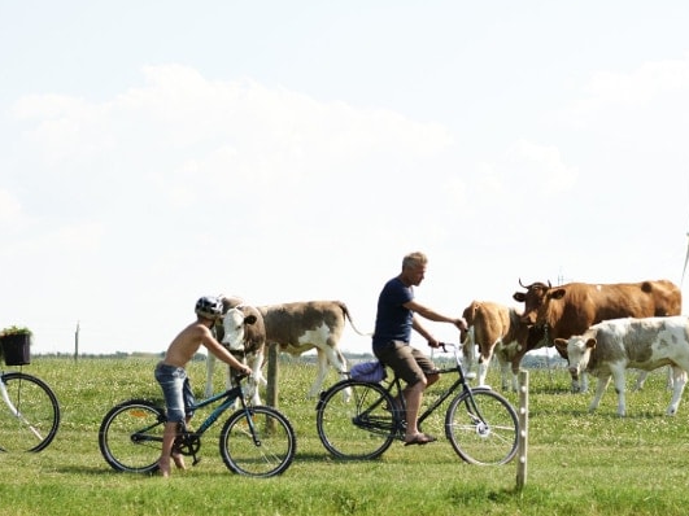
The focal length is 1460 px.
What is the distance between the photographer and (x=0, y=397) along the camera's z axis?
19233 millimetres

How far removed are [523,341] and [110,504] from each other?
20267 millimetres

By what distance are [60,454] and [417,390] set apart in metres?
4.80

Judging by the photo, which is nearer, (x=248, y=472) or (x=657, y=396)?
(x=248, y=472)

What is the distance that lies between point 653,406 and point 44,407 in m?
13.9

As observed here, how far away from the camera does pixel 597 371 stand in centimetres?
2882

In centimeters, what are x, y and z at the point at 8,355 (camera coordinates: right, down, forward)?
(-424, 124, 1861)

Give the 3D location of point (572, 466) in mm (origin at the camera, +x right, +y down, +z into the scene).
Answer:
(3021, 2754, 19381)

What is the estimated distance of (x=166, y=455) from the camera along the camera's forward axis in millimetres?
17198

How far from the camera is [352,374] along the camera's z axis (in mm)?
18424

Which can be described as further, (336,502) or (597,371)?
(597,371)

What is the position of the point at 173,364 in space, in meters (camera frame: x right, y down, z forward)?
(-1.98, 1.24, 17.02)

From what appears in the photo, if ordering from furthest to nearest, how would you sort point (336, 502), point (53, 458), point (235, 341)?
point (235, 341) > point (53, 458) > point (336, 502)

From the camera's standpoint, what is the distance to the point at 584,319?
118 feet

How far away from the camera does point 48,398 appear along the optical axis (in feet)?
62.1

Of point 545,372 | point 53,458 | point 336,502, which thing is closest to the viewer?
point 336,502

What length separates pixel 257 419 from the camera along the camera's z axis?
17374 millimetres

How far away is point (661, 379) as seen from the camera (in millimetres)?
35961

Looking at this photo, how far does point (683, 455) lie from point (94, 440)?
8.34 meters

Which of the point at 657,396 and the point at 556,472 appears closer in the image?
the point at 556,472

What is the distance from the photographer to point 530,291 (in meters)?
34.5

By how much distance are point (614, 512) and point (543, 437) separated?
6.69 metres

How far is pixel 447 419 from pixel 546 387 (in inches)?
641
